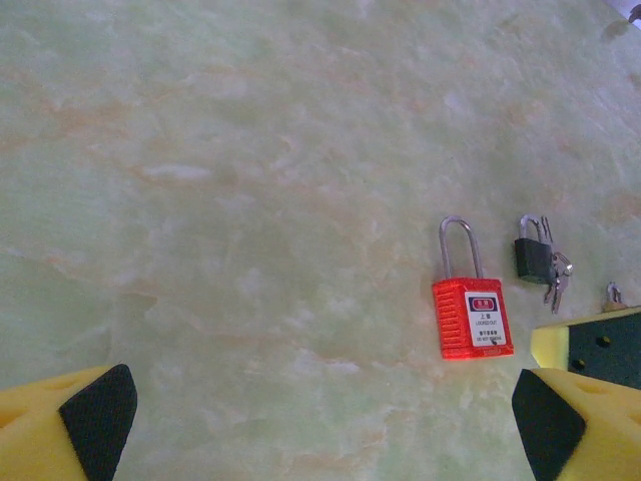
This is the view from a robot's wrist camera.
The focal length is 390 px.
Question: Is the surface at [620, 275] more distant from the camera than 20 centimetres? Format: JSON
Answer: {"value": true}

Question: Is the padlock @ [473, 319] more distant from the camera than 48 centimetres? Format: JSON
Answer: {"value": false}

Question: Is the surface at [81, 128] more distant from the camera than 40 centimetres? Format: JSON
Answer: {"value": false}

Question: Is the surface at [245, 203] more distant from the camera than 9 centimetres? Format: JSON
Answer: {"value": true}

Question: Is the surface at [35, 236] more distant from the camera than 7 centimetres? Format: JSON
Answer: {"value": true}

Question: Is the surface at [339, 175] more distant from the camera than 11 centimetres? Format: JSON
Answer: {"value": true}

